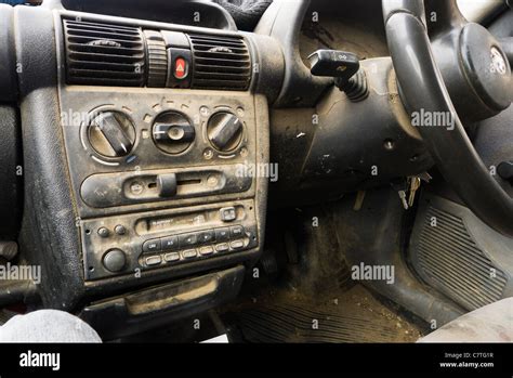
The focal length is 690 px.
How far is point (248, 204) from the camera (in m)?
0.852
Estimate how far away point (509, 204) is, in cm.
76.4
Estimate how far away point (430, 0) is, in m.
0.809
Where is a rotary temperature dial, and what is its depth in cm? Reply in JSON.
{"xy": [112, 134], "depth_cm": 75.7}
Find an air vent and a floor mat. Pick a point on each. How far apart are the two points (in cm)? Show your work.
Air vent: at (104, 54), depth: about 75.8 cm
Floor mat: at (320, 320), depth: about 117.7 cm
Gap across the image: about 46.2 cm
Depth gap = 117.7 - 75.8 = 41.9 cm
Total distance = sqrt(gap across the image^2 + depth gap^2) = sqrt(46.2^2 + 41.9^2) = 62.4 cm
